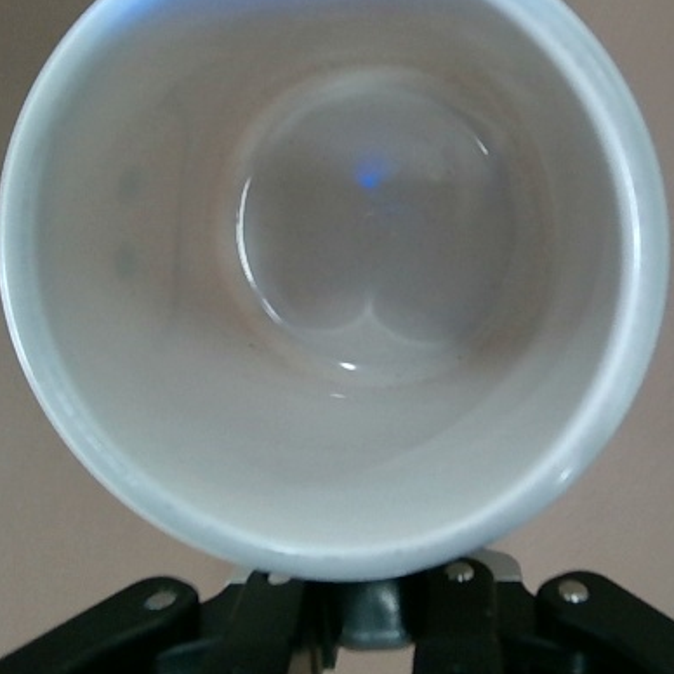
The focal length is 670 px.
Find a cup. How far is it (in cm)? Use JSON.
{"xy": [332, 214], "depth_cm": 18.2}
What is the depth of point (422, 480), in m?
0.119
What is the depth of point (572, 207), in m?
0.150
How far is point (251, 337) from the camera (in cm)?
17.1
